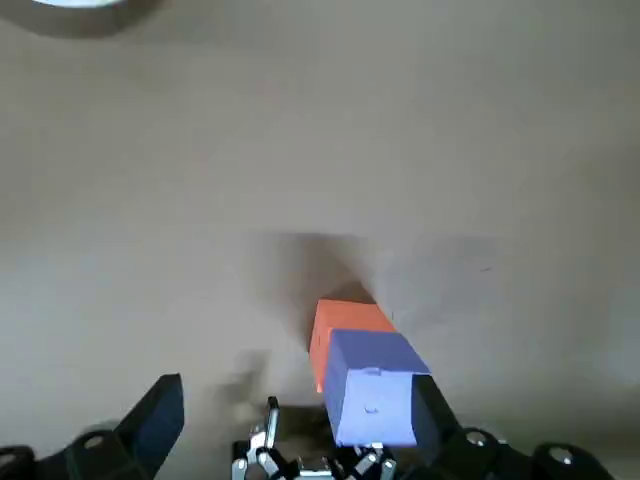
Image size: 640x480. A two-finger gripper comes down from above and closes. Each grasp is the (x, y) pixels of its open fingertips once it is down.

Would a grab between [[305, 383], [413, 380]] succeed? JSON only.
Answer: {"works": true}

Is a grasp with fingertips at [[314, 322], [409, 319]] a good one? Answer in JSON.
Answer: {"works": false, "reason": "misses"}

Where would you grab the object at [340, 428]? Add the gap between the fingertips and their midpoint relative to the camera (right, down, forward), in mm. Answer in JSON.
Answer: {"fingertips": [[304, 371], [417, 390]], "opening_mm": 87, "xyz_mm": [29, 100, 275]}

